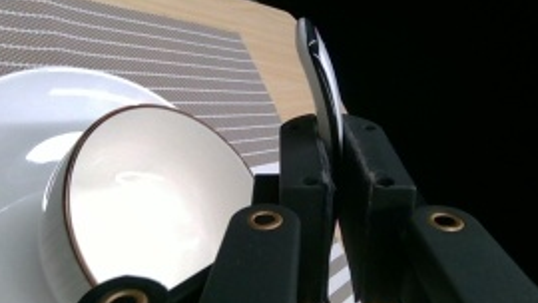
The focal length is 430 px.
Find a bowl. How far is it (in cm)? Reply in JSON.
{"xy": [146, 190], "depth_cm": 23.6}
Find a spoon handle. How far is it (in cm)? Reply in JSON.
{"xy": [319, 82], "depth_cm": 9.5}
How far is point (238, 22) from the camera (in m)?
0.484
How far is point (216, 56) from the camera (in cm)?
41.3
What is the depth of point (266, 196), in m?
0.088
